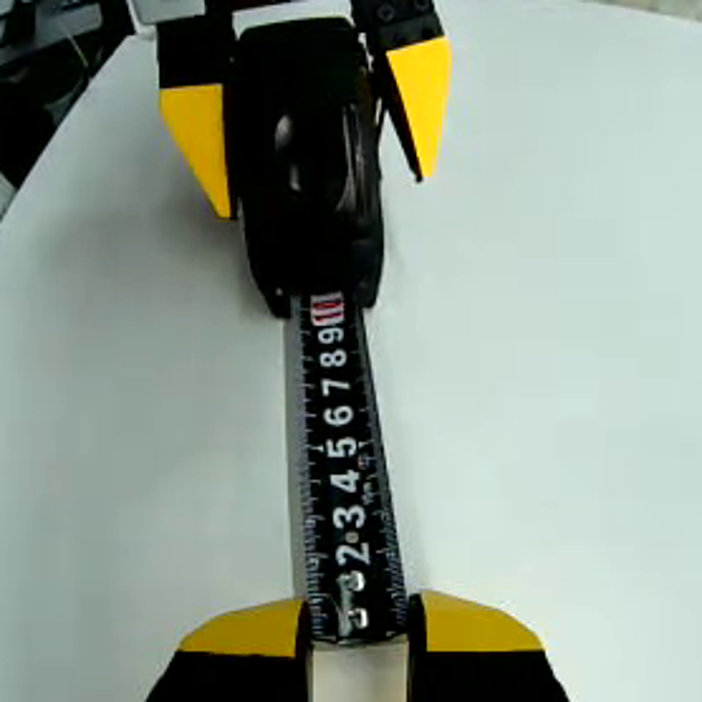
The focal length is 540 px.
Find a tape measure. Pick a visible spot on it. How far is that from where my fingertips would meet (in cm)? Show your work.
Where the fingertips would meet: at (379, 579), depth ≈ 12.5 cm
Tape measure: at (347, 518), depth ≈ 12.8 cm
Forward = object depth - fingertip depth = 12.8 - 12.5 = 0.3 cm
Right of the fingertips ≈ -0.8 cm
Down from the fingertips ≈ -1.6 cm
Total distance = √(forward² + right² + down²) = √(0.3² + (-0.8)² + (-1.6)²) = 1.8 cm
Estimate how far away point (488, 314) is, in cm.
17.8
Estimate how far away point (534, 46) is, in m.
0.321
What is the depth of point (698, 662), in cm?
10.4
